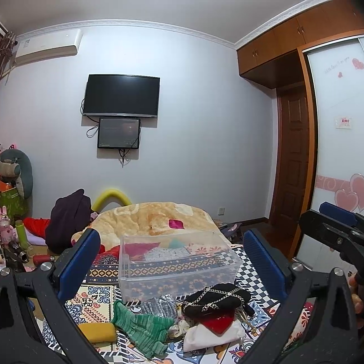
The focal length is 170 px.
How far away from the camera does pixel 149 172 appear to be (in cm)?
169.8

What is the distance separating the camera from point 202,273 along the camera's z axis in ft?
0.974

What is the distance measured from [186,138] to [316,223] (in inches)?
68.70

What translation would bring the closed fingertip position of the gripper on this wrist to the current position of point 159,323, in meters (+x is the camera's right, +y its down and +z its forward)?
(-0.023, 0.177, 0.060)

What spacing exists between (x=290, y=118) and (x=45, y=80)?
298.8 centimetres

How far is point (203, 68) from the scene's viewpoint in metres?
1.695

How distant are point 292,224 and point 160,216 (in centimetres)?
188.8

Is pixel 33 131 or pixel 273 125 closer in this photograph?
pixel 33 131

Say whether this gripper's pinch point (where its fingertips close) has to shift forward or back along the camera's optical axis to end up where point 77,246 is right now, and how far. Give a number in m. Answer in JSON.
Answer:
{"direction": "back", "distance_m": 0.051}

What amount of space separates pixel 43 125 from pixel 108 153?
2.559 ft

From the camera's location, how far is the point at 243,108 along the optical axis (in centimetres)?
195.8

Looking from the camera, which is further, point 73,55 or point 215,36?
point 215,36

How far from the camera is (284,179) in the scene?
2.063 meters

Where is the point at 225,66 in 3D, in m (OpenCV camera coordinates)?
(0.575, -1.457, 1.785)

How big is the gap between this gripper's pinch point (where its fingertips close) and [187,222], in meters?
0.859

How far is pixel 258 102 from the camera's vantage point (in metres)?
2.038

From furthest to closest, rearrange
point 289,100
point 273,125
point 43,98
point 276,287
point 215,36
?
point 273,125
point 289,100
point 215,36
point 43,98
point 276,287

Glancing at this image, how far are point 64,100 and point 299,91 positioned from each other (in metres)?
2.759

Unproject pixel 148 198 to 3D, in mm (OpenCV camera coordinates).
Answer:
(-342, 171, 1741)

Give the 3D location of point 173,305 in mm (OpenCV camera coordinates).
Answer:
(-11, 220, 249)

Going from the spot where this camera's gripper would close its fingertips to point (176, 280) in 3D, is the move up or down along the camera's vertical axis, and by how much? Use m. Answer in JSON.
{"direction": "down", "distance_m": 0.152}

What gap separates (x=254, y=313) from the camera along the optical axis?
0.788ft

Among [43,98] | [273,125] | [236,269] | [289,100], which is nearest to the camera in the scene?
[236,269]

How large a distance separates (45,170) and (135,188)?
0.982 metres

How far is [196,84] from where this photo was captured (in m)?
1.701

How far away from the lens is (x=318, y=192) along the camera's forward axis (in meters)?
1.075

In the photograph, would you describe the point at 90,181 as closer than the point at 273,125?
Yes
